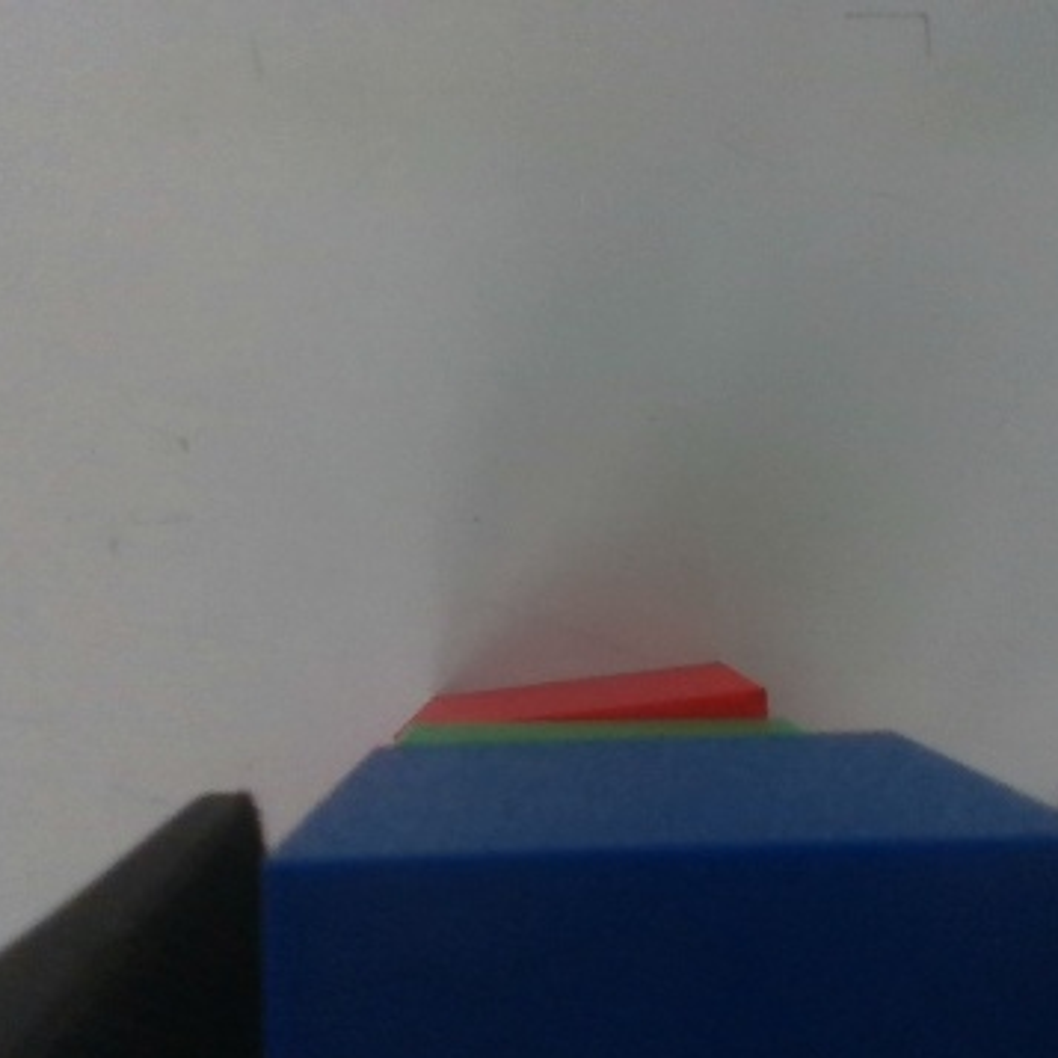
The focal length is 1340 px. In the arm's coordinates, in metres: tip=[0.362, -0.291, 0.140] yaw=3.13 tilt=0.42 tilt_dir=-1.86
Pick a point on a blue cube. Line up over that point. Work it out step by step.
Blue cube: at (736, 902)
Spot straight below the gripper: (684, 883)
Offset right in the picture ≈ 0.001 m
Offset up in the picture ≈ 0.003 m
Picture right, in the arm's axes = (cos(yaw), sin(yaw)) = (cos(3.13), sin(3.13)) = (-1.000, 0.012)
Picture up, in the arm's axes = (-sin(yaw), cos(yaw)) = (-0.012, -1.000)
Move = offset right × picture right + offset up × picture up = 0.001 × (-1.000, 0.012) + 0.003 × (-0.012, -1.000) = (-0.001, -0.003) m
Goal = tip + move = (0.362, -0.291) + (-0.001, -0.003) = (0.361, -0.294) m
Length of the move = √((-0.001)² + (-0.003)²) = 0.003 m
Lined up to begin with (within 0.02 m)? 0.003 < 0.02, so yes
